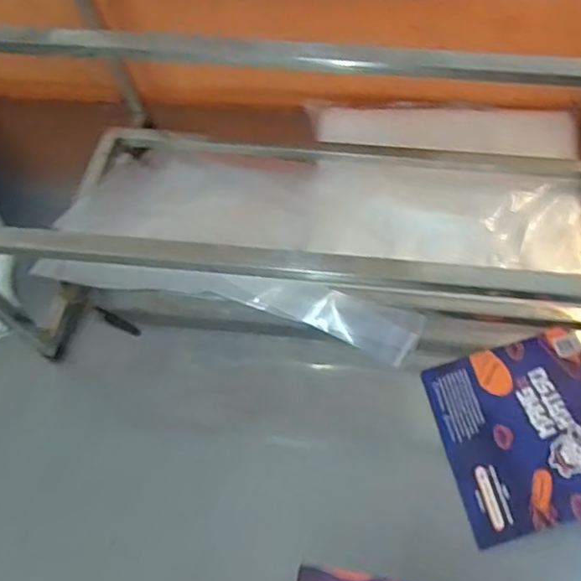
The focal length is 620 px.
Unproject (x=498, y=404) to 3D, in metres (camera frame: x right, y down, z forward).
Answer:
(0.200, 0.110, 0.573)

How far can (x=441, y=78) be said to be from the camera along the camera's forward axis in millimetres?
720

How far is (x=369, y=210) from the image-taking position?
67.1 centimetres

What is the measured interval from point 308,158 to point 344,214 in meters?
0.103

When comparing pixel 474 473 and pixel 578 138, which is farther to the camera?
pixel 578 138

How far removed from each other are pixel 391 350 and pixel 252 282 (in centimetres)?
15.2

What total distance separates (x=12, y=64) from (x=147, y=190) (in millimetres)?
225

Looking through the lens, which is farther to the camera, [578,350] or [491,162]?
[491,162]

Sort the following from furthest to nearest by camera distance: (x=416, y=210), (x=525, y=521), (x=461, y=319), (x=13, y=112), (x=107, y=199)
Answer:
(x=13, y=112) → (x=107, y=199) → (x=416, y=210) → (x=461, y=319) → (x=525, y=521)

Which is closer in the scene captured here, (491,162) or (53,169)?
(491,162)

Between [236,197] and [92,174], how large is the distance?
15.6cm

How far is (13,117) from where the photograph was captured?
1022 millimetres

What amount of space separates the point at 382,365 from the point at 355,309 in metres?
0.065

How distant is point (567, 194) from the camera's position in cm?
65.1

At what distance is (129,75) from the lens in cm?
79.5

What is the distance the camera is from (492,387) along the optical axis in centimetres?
58.0

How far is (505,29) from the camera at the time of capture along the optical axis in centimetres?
66.1

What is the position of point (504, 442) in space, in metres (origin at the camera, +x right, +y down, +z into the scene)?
(0.200, 0.142, 0.555)

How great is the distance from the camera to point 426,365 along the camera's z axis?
1.988ft

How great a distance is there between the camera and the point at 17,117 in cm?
102.7

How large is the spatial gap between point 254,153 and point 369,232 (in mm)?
200

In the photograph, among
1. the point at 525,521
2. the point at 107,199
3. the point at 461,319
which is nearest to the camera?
the point at 525,521

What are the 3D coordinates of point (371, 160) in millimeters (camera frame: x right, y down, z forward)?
(93, -145, 687)
